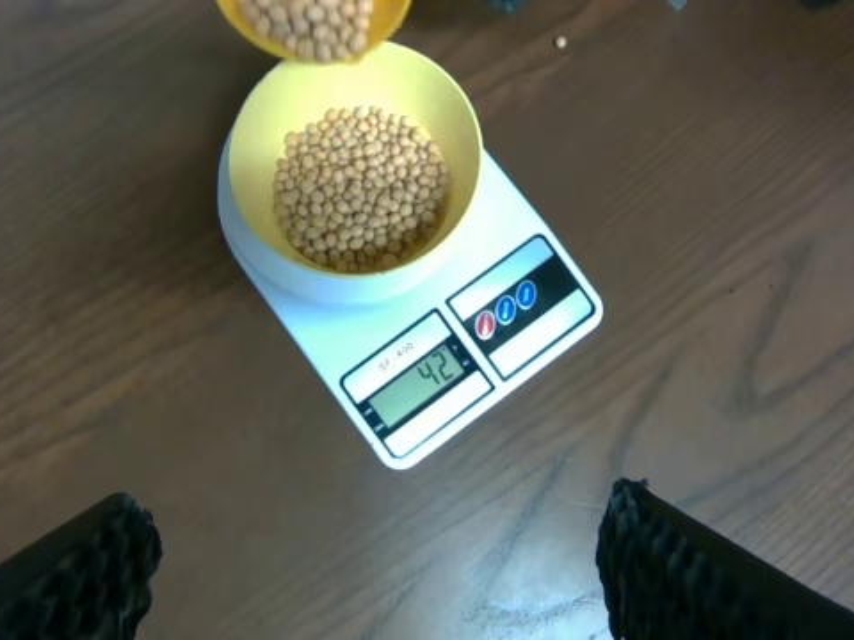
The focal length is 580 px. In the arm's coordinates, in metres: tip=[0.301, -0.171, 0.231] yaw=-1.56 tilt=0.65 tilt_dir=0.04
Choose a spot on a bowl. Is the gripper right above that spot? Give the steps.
Bowl: pixel (468, 137)
Spot straight below the gripper: (382, 463)
Error right in the image ≈ 0.041 m
Error up in the image ≈ 0.155 m
Image right, in the arm's axes = (cos(yaw), sin(yaw)) = (cos(-1.56), sin(-1.56)) = (0.011, -1.000)
Image up, in the arm's axes = (-sin(yaw), cos(yaw)) = (1.000, 0.011)
Move = error right * image right + error up * image up = 0.041 * (0.011, -1.000) + 0.155 * (1.000, 0.011) = (0.155, -0.039) m
New position = tip + move = (0.301, -0.171) + (0.155, -0.039) = (0.456, -0.210) m
Length of the move = sqrt(0.155^2 + (-0.039)^2) = 0.160 m
Lined up (within 0.02 m)? 0.160 >= 0.02, so no
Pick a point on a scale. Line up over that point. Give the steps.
Scale: pixel (335, 338)
Spot straight below the gripper: (382, 463)
Error right in the image ≈ -0.026 m
Error up in the image ≈ 0.067 m
Image right, in the arm's axes = (cos(yaw), sin(yaw)) = (cos(-1.56), sin(-1.56)) = (0.011, -1.000)
Image up, in the arm's axes = (-sin(yaw), cos(yaw)) = (1.000, 0.011)
Move = error right * image right + error up * image up = -0.026 * (0.011, -1.000) + 0.067 * (1.000, 0.011) = (0.067, 0.027) m
New position = tip + move = (0.301, -0.171) + (0.067, 0.027) = (0.368, -0.144) m
Length of the move = sqrt(0.067^2 + 0.027^2) = 0.072 m
Already lined up (within 0.02 m)? 0.072 >= 0.02, so no
